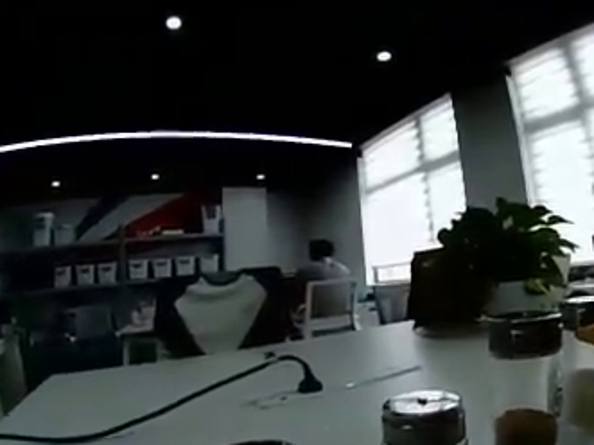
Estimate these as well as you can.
**From where the camera sits, does the held bottle near column 585, row 365 lie nearer than point column 494, row 162?**
Yes.

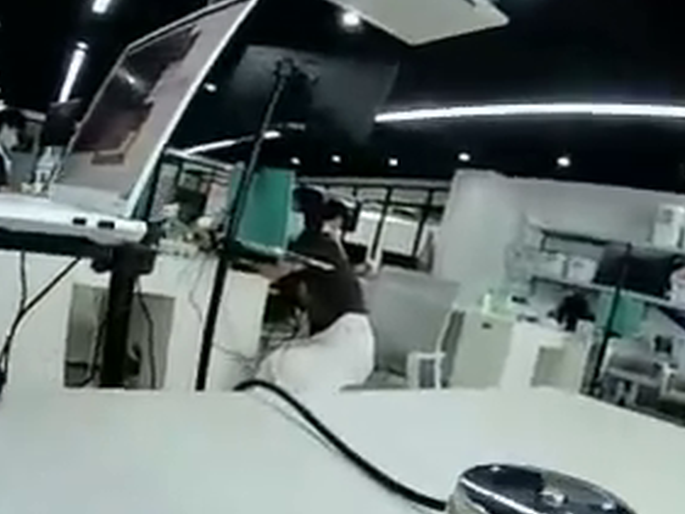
**From where the camera sits, does point column 369, row 132 lie nearer than point column 644, row 225?**
Yes.

